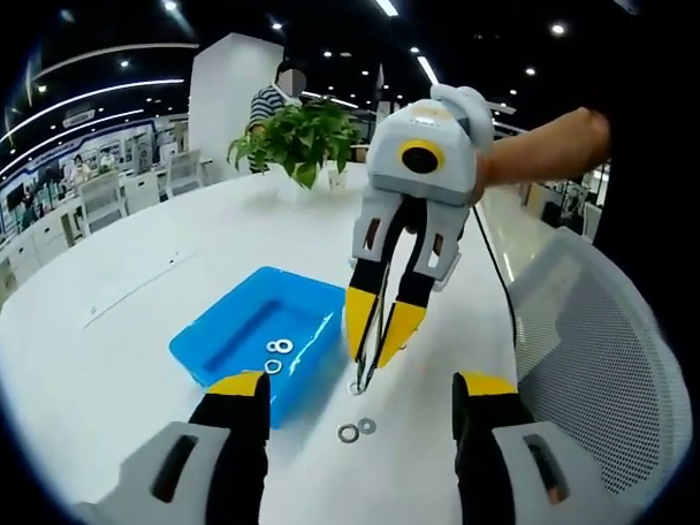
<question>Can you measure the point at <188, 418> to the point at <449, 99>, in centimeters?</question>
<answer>about 34.2 centimeters</answer>
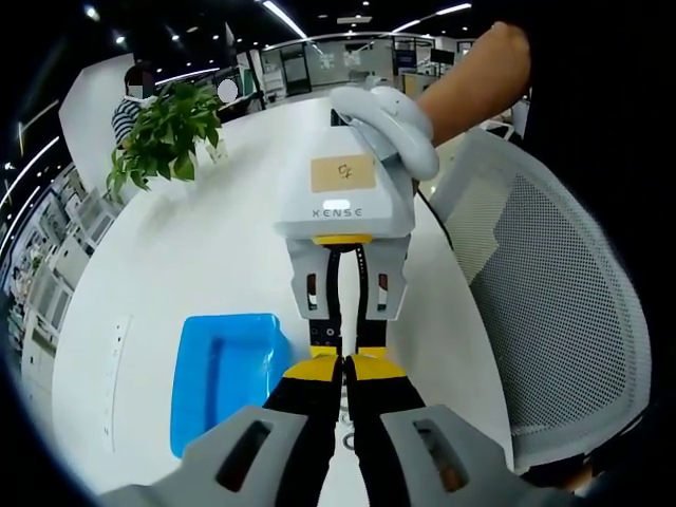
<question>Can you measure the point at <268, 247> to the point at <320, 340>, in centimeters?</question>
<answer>about 22.0 centimeters</answer>
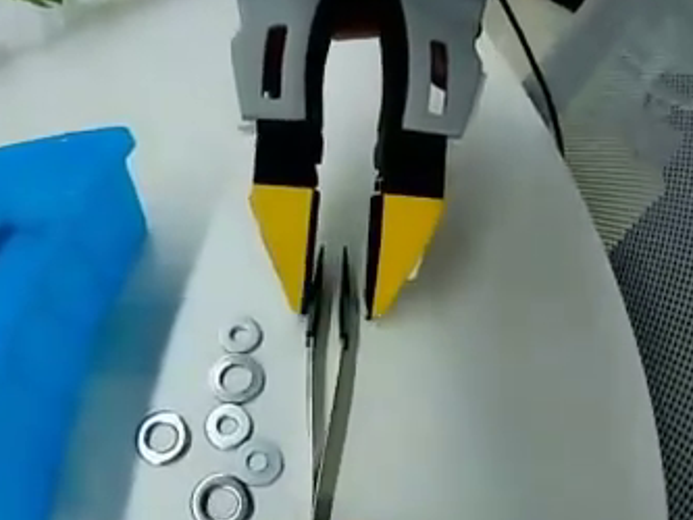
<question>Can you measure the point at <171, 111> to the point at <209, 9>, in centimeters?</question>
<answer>about 29.0 centimeters</answer>
